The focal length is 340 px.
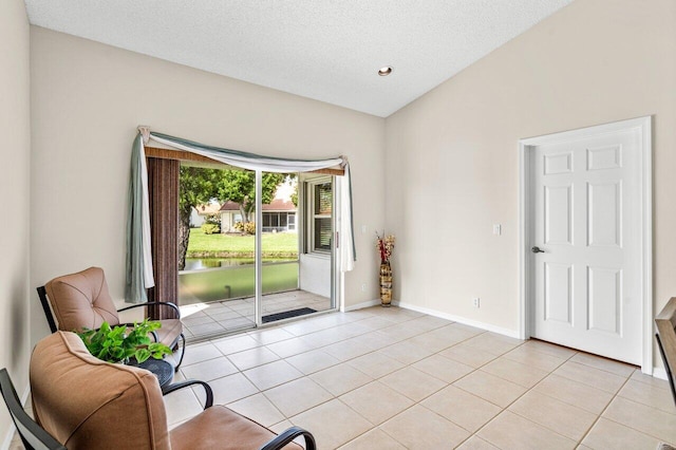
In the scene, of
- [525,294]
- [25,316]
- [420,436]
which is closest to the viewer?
[420,436]

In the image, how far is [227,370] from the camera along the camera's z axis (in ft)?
10.4

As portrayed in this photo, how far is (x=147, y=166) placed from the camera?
3586 mm

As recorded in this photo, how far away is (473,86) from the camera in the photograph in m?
4.33

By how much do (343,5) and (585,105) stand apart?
2550mm

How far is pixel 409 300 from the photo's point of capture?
5.25 meters

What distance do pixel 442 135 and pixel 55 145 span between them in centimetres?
432

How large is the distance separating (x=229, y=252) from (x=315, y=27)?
9.02ft

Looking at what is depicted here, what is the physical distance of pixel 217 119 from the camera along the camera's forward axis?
392cm

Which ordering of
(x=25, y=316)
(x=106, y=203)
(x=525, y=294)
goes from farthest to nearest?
(x=525, y=294) > (x=106, y=203) > (x=25, y=316)

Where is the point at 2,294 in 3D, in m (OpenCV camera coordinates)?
(-1.97, 0.41, 2.02)

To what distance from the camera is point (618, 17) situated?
10.4ft

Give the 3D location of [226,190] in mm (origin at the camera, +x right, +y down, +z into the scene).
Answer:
(-1376, -424, 4230)

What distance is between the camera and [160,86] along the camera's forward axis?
3559mm

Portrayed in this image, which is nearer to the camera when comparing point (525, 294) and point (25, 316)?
point (25, 316)

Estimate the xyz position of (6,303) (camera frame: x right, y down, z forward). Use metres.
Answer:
(-2.06, 0.49, 2.13)

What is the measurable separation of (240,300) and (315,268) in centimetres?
129

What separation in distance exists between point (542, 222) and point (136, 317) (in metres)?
4.50

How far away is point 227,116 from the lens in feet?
13.1

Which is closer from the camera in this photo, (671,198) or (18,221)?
(18,221)

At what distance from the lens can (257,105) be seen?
4242mm

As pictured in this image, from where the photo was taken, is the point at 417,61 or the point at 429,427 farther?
the point at 417,61

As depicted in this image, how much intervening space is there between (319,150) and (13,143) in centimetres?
322
